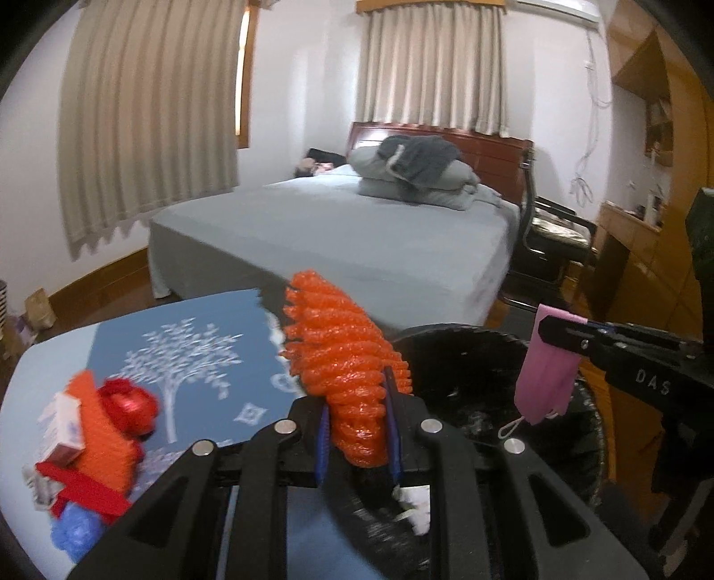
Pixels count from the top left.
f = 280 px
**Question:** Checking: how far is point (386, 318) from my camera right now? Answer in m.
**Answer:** Roughly 0.532m.

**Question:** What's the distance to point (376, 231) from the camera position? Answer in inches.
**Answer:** The camera is 35.4in from point (376, 231).

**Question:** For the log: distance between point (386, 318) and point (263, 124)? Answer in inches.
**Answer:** Around 98.6in.

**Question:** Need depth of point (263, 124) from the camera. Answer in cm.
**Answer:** Depth: 207.7cm.

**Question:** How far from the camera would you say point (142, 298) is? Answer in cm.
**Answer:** Maybe 132.5cm.

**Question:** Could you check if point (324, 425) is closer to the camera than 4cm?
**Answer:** nope

